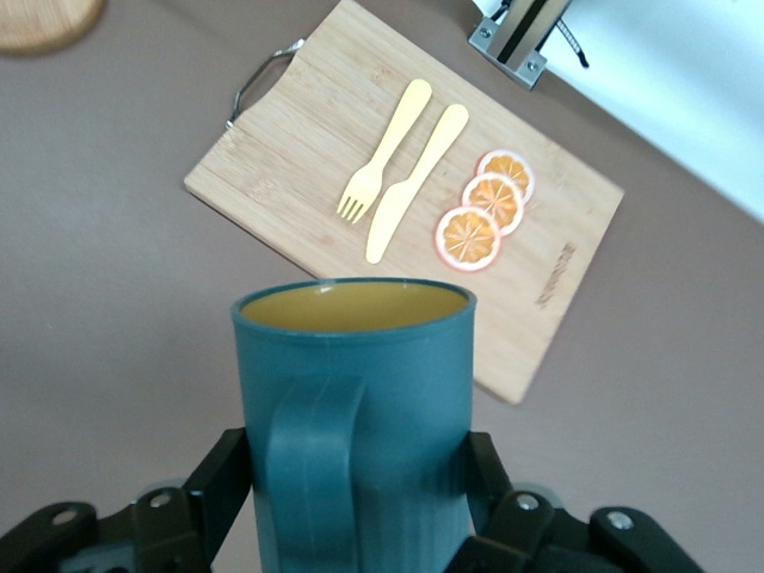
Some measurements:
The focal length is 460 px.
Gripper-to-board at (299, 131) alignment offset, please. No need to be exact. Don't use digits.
Sixty-four millimetres to the left, one hundred seventy-eight millimetres up
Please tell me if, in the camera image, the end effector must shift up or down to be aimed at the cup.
Up
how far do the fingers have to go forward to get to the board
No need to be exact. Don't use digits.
Two hundred forty-six millimetres
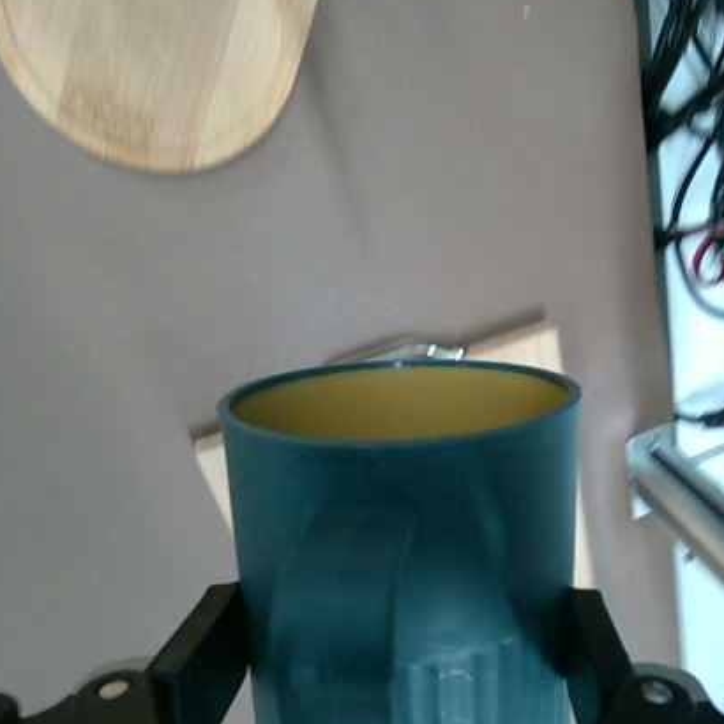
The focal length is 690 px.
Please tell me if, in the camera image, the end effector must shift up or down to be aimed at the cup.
Up
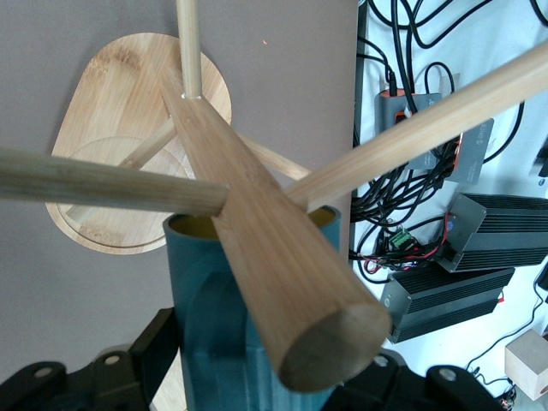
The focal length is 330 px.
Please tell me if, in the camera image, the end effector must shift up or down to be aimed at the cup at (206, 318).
Up
